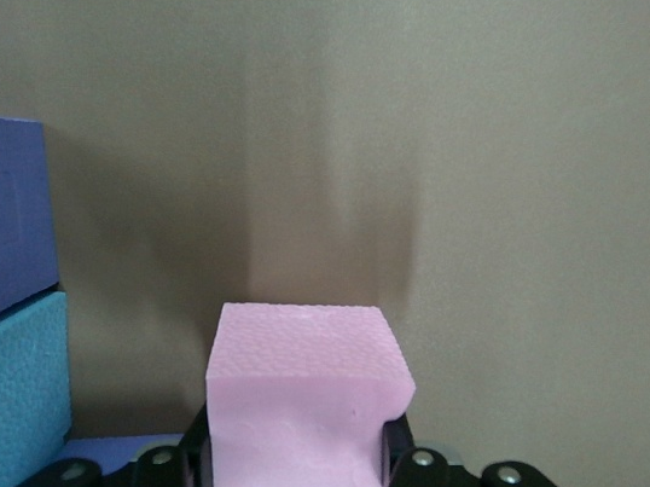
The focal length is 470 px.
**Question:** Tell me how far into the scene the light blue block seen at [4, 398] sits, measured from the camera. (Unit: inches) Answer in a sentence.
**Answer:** The light blue block seen at [4, 398] sits about 5.7 inches away.

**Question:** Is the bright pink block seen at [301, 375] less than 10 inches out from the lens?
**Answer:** Yes

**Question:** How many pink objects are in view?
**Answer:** Just one

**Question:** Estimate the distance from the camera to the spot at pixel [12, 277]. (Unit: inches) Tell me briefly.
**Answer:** Depth: 6.0 inches.

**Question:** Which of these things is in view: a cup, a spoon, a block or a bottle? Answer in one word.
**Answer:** Block

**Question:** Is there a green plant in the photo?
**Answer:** No, there is no plant in the photo.

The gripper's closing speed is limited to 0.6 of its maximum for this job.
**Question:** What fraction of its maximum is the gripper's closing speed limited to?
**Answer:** The closing speed is limited to 0.6 of its maximum.

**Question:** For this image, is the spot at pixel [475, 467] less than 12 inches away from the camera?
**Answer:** Yes

